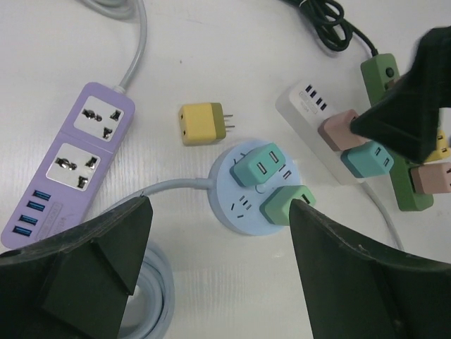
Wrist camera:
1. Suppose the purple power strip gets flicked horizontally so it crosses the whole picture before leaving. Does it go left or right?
right
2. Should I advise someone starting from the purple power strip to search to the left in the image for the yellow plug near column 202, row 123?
no
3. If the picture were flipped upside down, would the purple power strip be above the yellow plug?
yes
